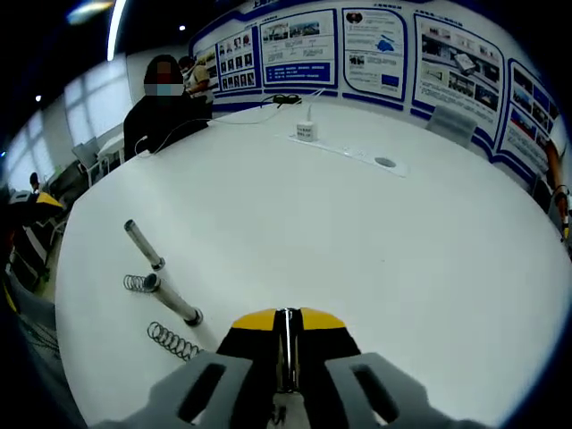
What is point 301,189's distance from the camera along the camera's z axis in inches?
9.39

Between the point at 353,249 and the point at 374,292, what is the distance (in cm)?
4.7

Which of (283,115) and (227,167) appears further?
(283,115)

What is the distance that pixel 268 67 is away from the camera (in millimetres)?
1984

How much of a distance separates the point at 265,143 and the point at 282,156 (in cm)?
8.7

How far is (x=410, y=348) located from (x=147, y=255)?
23.6cm

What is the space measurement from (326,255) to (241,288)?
0.078 metres

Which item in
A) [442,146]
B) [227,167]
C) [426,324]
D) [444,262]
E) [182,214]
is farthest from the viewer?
[442,146]

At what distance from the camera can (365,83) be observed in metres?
1.452

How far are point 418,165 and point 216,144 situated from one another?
1.479 ft

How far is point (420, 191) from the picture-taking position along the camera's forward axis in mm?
233

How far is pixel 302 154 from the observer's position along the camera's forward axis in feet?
1.061

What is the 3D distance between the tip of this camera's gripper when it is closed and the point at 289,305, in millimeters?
6

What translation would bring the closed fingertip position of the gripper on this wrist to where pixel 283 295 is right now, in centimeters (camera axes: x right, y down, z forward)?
(-0.8, -0.5, 1.1)

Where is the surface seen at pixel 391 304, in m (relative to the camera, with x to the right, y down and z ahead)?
(0.081, 0.066, 0.122)

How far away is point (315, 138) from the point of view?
373 mm

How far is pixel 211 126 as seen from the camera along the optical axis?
571 millimetres

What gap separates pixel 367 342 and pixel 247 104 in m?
3.415

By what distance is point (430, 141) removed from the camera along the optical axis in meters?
0.455

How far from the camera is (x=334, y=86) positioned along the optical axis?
1689 millimetres

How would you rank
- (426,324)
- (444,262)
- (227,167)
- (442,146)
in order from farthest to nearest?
1. (442,146)
2. (227,167)
3. (444,262)
4. (426,324)

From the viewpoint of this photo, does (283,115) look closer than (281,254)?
No

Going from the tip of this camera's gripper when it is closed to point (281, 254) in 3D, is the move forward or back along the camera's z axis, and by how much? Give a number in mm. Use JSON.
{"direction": "forward", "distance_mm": 40}

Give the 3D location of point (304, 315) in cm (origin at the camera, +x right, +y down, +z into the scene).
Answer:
(0.8, 5.1, 9.3)

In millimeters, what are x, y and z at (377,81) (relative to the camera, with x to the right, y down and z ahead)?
(888, -1404, 1354)

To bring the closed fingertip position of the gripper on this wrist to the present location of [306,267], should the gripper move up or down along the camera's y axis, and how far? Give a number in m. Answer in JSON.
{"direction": "up", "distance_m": 0.022}
